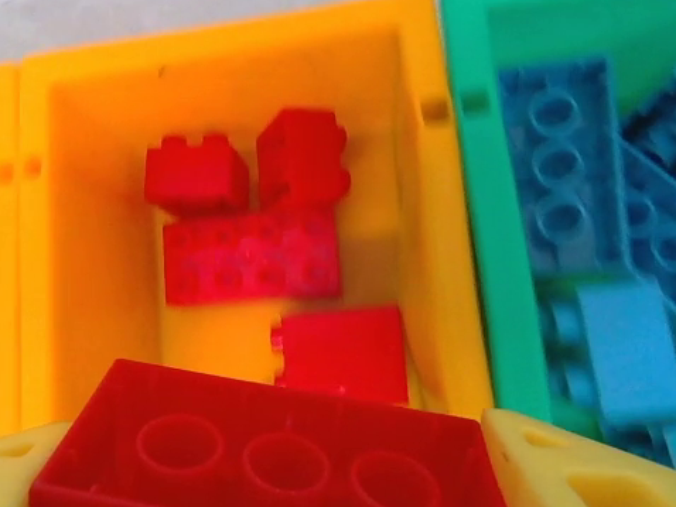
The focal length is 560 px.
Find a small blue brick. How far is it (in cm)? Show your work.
Location: (631, 350)
Edge pixels: (617, 282), (648, 423)
Span in pixels = sqrt((648 - 617)^2 + (423 - 282)^2) = 144 px
Actual span ≈ 3.4 cm
Depth = focal length * actual span / span in pixels = 560 * 3.4 / 144 = 13.2 cm
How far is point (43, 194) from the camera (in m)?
0.157
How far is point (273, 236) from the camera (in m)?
0.198
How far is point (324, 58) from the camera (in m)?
0.157
